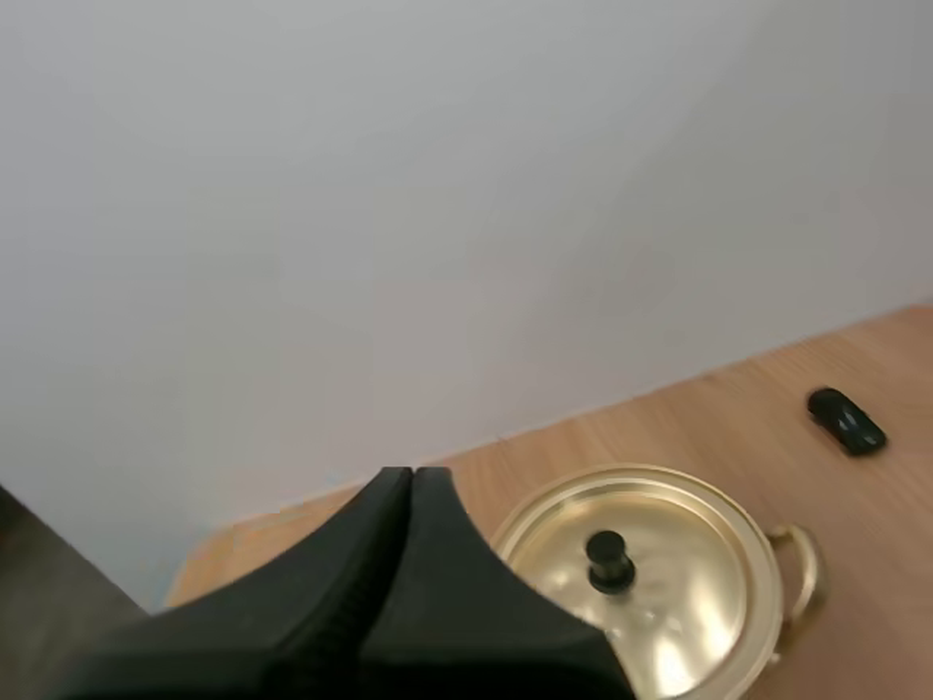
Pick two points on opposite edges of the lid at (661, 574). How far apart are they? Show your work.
Real span ~ 15.4 cm
Opposite edges: (568, 480), (759, 673)
Span in pixels = sqrt((759 - 568)**2 + (673 - 480)**2) = 272 px
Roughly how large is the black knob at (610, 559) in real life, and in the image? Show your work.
Real span ~ 3.3 cm
Opposite edges: (607, 532), (614, 594)
Span in pixels = sqrt((614 - 607)**2 + (594 - 532)**2) = 62 px
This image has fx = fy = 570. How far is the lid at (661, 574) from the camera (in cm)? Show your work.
Distance = focal length * real span / span in pixels = 570 * 15.4 / 272 = 32.3 cm
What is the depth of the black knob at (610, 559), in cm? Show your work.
Distance = focal length * real span / span in pixels = 570 * 3.3 / 62 = 30.3 cm
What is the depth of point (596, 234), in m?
0.470
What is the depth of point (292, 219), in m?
0.432
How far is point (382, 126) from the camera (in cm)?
40.7
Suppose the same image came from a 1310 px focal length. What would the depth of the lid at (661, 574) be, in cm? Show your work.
Distance = focal length * real span / span in pixels = 1310 * 15.4 / 272 = 74.2 cm
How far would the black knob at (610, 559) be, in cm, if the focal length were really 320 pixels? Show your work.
Distance = focal length * real span / span in pixels = 320 * 3.3 / 62 = 17.0 cm
